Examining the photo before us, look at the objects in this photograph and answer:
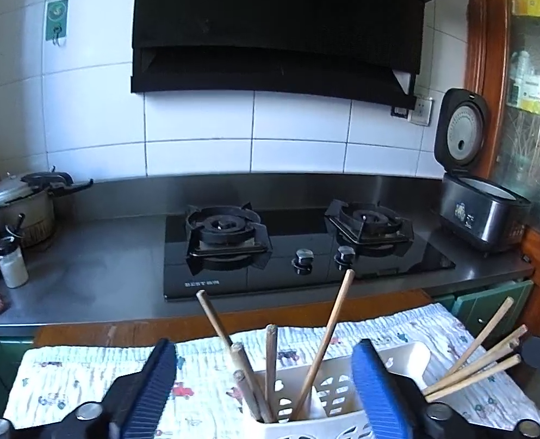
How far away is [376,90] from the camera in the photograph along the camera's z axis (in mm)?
1003

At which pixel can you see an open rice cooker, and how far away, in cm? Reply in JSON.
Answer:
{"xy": [473, 191], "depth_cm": 89.4}

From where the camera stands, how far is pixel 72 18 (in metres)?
0.734

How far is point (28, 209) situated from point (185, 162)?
49.2cm

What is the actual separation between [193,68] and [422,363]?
0.878 meters

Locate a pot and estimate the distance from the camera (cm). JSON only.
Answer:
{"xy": [25, 204], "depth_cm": 71.1}

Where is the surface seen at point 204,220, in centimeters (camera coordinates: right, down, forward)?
(-17.1, 0.1, 87.1)

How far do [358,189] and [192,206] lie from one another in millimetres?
577

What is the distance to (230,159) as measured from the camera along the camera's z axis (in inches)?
41.12

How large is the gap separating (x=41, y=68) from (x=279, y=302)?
37.57 inches

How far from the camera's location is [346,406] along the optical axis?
0.323m

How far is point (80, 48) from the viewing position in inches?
30.76

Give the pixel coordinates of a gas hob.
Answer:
[294, 245]

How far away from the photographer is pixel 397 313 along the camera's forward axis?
0.598 metres

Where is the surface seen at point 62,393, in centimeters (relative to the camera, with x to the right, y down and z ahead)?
(-29.7, 23.7, 36.2)

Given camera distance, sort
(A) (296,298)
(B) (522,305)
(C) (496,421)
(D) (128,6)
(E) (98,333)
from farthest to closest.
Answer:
(B) (522,305), (D) (128,6), (A) (296,298), (E) (98,333), (C) (496,421)

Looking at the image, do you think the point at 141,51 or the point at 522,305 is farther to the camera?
the point at 522,305

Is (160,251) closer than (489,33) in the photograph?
Yes

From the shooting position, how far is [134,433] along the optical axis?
71mm

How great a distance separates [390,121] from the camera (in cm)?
112.2
